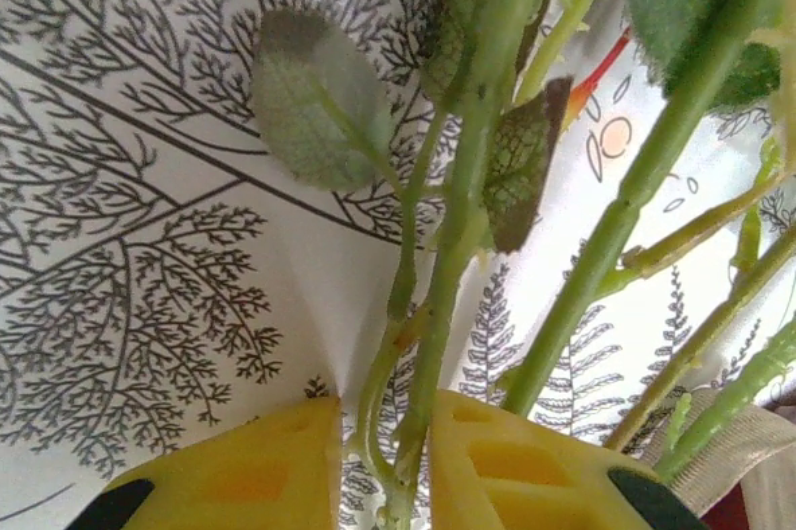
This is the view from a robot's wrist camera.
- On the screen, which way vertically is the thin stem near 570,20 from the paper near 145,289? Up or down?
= up
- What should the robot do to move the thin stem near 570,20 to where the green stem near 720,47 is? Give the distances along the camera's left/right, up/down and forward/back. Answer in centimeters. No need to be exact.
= right by 1, down by 1 and back by 2
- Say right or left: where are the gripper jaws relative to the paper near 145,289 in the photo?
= right
